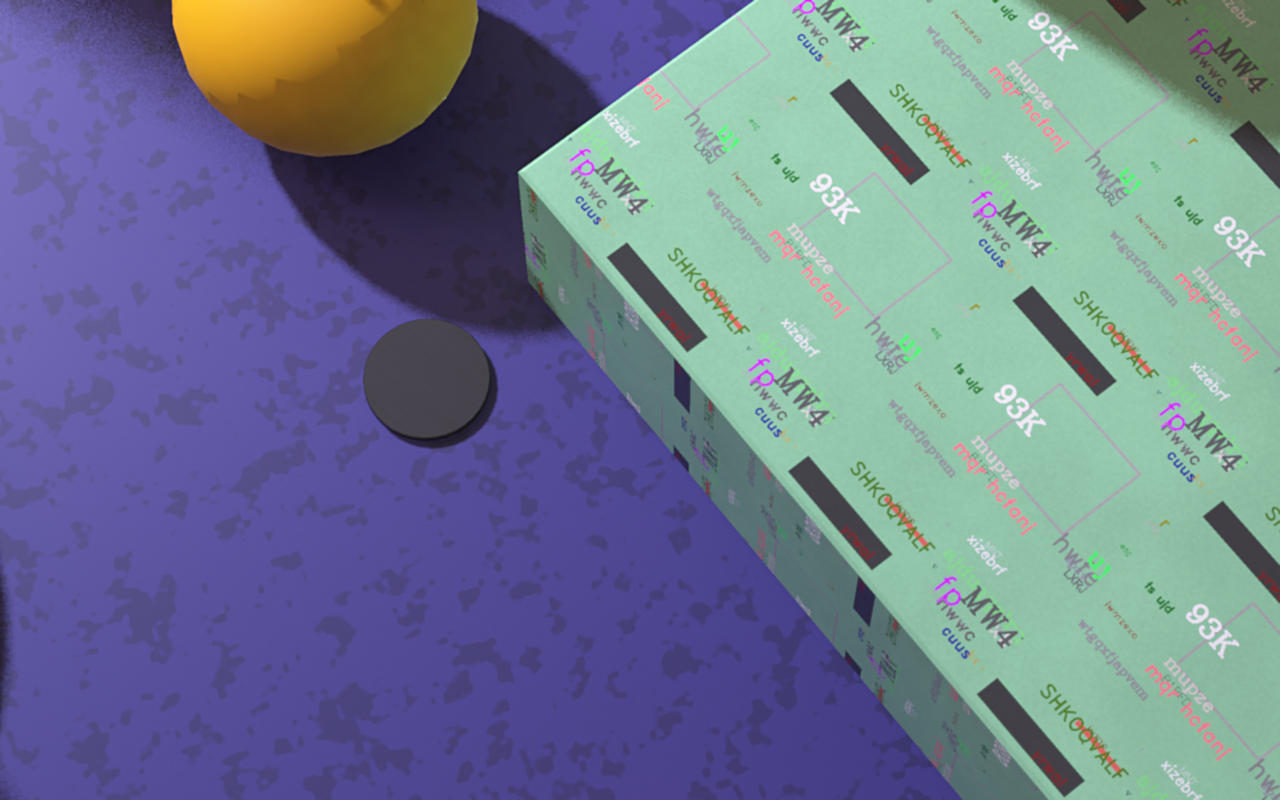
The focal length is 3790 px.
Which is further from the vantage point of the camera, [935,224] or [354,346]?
[354,346]

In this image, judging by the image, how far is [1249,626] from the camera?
2.207ft

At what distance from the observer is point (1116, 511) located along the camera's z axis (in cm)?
68.0

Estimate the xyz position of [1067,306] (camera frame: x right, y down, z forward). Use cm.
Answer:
(7.8, -1.7, 69.3)

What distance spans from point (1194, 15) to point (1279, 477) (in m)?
0.092

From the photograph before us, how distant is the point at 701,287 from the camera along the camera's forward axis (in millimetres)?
695

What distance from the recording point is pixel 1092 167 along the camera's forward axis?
2.303 ft

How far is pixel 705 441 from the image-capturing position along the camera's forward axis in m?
0.713

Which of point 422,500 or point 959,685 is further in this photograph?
point 422,500

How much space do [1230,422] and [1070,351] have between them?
0.032m

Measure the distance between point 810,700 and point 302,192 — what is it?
0.146 m

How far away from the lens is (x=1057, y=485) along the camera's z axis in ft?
2.236

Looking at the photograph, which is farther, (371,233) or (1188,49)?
(371,233)

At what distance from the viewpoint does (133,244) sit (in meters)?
0.760

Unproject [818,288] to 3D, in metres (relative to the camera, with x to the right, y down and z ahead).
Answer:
(0.033, -0.020, 0.694)

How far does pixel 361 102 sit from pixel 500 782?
0.133 metres

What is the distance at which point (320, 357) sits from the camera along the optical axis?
2.468ft
